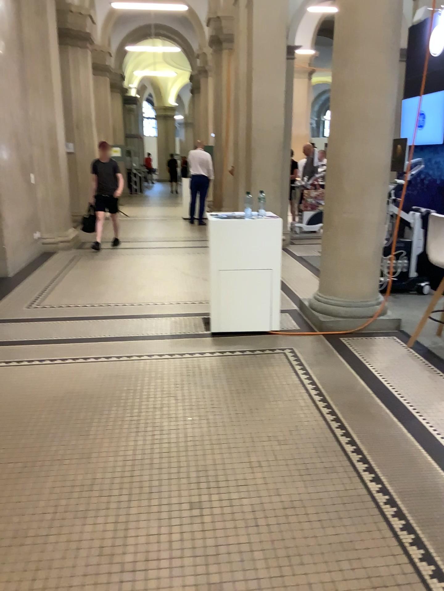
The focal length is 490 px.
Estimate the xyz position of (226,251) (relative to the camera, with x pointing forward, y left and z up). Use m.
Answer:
(4.04, -0.05, 0.31)

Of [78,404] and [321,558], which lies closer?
[321,558]

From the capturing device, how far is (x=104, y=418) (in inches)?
112

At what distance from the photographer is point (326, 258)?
14.4 feet

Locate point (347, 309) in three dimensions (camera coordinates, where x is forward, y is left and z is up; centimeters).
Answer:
(432, -110, -18)

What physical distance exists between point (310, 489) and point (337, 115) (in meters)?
2.95

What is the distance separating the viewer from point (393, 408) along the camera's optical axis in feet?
9.61

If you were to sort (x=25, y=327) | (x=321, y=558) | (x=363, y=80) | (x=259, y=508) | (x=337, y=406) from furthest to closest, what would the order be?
1. (x=25, y=327)
2. (x=363, y=80)
3. (x=337, y=406)
4. (x=259, y=508)
5. (x=321, y=558)

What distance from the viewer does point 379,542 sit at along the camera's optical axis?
1.92 meters

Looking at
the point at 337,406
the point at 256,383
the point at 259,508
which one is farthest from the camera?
the point at 256,383

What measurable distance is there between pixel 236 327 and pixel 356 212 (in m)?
1.40

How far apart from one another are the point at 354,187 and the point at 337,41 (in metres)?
1.12

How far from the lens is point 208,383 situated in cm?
329

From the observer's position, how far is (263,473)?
234 cm

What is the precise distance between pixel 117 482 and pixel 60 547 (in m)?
0.41

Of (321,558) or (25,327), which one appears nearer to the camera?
(321,558)

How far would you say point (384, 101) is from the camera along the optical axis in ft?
12.8

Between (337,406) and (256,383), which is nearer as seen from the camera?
(337,406)

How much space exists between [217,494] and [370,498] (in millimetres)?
668

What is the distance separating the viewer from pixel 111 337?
407cm

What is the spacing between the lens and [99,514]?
81.3 inches

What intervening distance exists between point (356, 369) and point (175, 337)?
1.46 meters

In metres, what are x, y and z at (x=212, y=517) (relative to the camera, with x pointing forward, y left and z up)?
(2.06, 0.03, -0.95)
